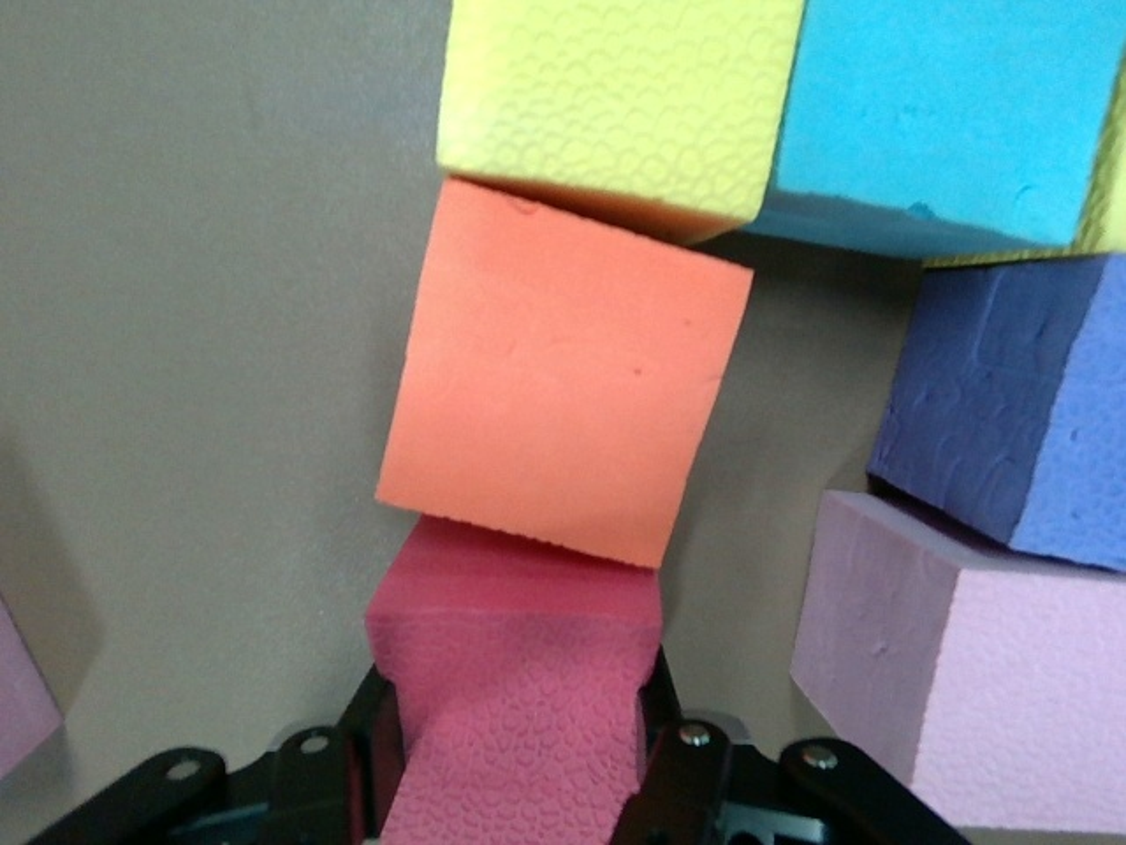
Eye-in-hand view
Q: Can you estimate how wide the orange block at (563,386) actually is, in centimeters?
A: 5.8 cm
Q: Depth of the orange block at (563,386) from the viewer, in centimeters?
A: 12.8 cm
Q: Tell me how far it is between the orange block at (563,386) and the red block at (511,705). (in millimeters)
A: 62 mm
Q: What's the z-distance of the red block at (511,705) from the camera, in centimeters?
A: 13.0 cm
